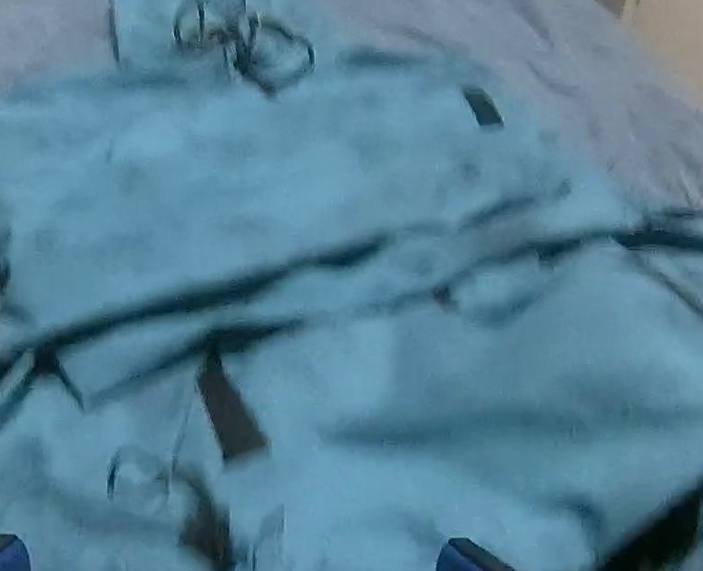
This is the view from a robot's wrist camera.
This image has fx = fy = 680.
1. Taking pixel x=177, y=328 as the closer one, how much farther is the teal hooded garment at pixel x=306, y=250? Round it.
The depth of the teal hooded garment at pixel x=306, y=250 exceeds that of pixel x=177, y=328 by 4 inches.
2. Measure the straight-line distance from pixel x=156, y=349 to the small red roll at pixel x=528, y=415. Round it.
This photo doesn't show any small red roll.
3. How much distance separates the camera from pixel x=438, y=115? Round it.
Pixel x=438, y=115 is at a depth of 28 inches.
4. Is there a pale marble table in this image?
No
